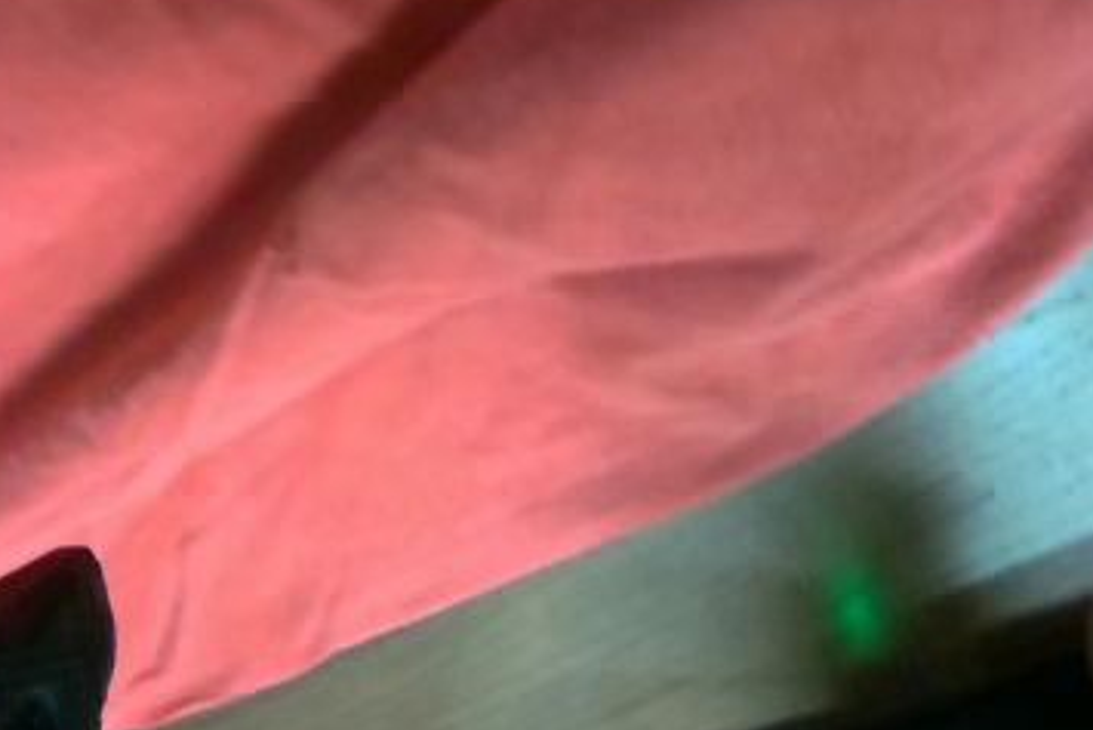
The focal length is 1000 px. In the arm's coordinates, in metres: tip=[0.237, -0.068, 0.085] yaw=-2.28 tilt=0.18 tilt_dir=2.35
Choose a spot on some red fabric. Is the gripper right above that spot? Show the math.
Red fabric: at (349, 124)
Where the gripper would land: (602, 137)
Offset right in the image ≈ -0.044 m
Offset up in the image ≈ 0.002 m
Image right, in the arm's axes = (cos(yaw), sin(yaw)) = (cos(-2.28), sin(-2.28)) = (-0.651, -0.759)
Image up, in the arm's axes = (-sin(yaw), cos(yaw)) = (0.759, -0.651)
Move = offset right × image right + offset up × image up = -0.044 × (-0.651, -0.759) + 0.002 × (0.759, -0.651) = (0.030, 0.032) m
Goal = tip + move = (0.237, -0.068) + (0.030, 0.032) = (0.267, -0.036) m
Length of the move = √(0.030² + 0.032²) = 0.044 m
Lined up (within 0.02 m)? 0.044 ≥ 0.02, so no
